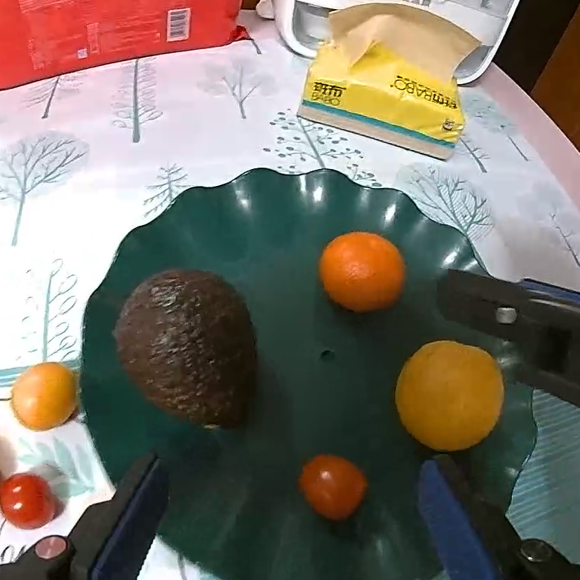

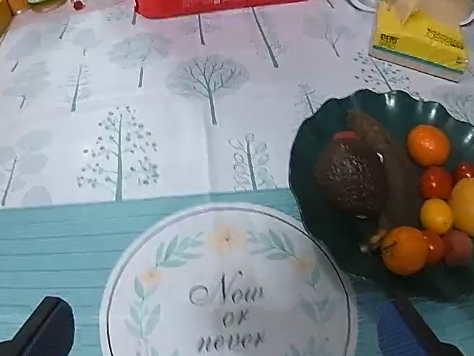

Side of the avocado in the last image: right.
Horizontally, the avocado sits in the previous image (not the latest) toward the left.
